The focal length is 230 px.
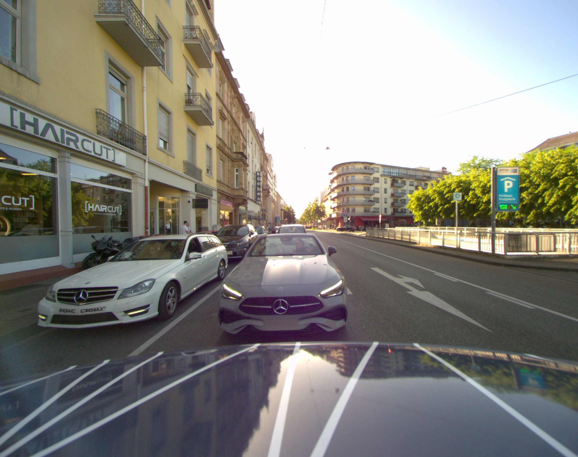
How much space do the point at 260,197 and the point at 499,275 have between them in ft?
122

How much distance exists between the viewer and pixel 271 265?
4143 millimetres

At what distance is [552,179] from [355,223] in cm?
4407

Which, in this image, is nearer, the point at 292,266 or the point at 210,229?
the point at 292,266

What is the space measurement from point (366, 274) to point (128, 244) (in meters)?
8.53

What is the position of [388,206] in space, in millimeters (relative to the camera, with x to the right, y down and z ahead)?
(28651, -6374, 64148)

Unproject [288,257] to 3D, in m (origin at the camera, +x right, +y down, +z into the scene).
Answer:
(0.01, 0.77, 6.11)

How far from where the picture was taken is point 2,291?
549cm

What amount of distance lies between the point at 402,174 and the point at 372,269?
67092 mm

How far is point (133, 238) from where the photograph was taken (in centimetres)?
990

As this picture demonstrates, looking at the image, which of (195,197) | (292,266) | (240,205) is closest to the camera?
(292,266)

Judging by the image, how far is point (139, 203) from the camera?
1010cm

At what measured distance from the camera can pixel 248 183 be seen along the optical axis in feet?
102

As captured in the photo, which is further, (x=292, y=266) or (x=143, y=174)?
(x=143, y=174)

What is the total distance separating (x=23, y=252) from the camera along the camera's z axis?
6133 mm

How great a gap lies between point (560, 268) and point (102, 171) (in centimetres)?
1650

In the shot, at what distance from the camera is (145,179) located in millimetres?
10293

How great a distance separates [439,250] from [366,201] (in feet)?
158

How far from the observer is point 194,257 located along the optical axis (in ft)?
21.6

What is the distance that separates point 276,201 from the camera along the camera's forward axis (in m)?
76.1

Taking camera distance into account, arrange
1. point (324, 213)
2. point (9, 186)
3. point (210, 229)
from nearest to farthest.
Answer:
point (9, 186) → point (210, 229) → point (324, 213)

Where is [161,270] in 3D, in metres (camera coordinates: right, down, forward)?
(-2.38, 0.79, 4.41)

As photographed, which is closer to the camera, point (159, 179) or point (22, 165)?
point (22, 165)
